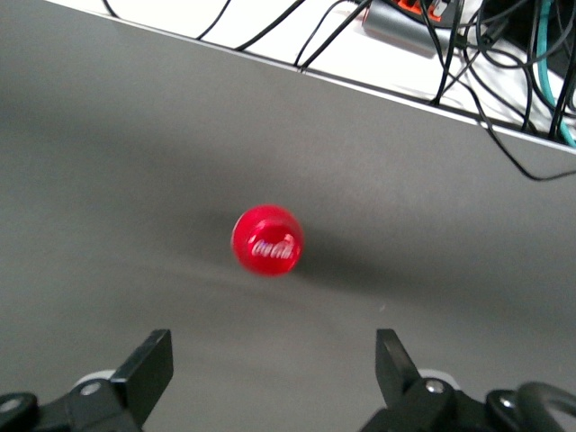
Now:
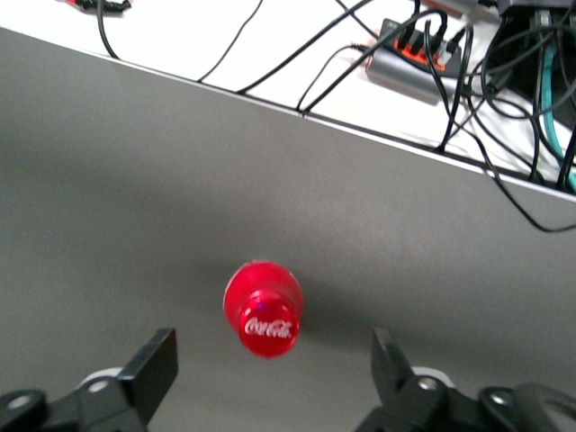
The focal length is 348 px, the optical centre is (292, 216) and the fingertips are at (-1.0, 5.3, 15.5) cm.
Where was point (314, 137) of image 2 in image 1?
[312, 92]
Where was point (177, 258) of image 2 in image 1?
[185, 210]
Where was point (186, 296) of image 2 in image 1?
[195, 246]
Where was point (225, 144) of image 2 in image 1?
[226, 100]
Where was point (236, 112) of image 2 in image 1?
[236, 68]
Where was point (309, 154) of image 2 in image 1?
[308, 109]
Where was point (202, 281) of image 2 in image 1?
[209, 231]
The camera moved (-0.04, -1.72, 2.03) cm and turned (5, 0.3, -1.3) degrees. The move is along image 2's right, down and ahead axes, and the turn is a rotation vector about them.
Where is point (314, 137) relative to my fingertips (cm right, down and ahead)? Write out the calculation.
In image 1: (312, 92)
Lens distortion: small, but there's too little parallax to triangulate reliably
Depth ~ 34.6 cm
Right of the camera = (x - centre x) * depth / focal length = (314 - 292) * 34.6 / 348 = 2.2 cm
Down from the camera = (y - centre y) * depth / focal length = (137 - 216) * 34.6 / 348 = -7.9 cm
From the fingertips = (right, down, depth) - fingertips = (2.2, -7.9, 34.6) - (-1.0, 5.3, 15.5) = (3.2, -13.2, 19.1) cm
Between the fingers? no
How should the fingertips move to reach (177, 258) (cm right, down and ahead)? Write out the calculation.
In image 1: (185, 210)
Lens distortion: small
With the camera's turn undone = (185, 210) rotated by (-5, -0.3, 1.3) degrees = (183, 238)
Disparity in y = 238 - 258 = -20 px
Pixels from centre = 238 - 216 = 22 px
Depth = (focal length * move down - pixels from centre * move ahead) / disparity = (348 * (-1.72) - 22 * 2.03) / (-20) = (-598.56 - 44.66) / (-20) = -643.22 / (-20) = 32.2 cm
Right of the camera = (x - centre x) * depth / focal length = (177 - 292) * 32.2 / 348 = -10.6 cm
Down from the camera = (y - centre y) * depth / focal length = (258 - 216) * 32.2 / 348 = 3.9 cm
From the fingertips = (right, down, depth) - fingertips = (-10.6, 3.9, 32.2) - (-1.0, 5.3, 15.5) = (-9.6, -1.4, 16.7) cm
Between the fingers? no
